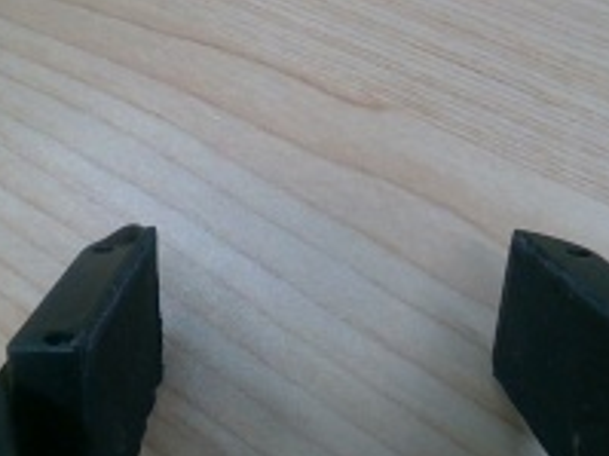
Input: Which sits in front relative to the camera, point (491, 454) or point (402, 13)?
Output: Going with point (491, 454).
Input: At what distance from the camera does point (433, 145) appear, in cm?
Output: I'd say 13.3 centimeters.
Input: what's the real distance point (402, 13) to point (558, 325)
(in cm)
Output: The distance is about 9.5 centimeters.
Input: From where the camera stands, is point (188, 280) or point (558, 325) closer?
Output: Point (558, 325), I think.
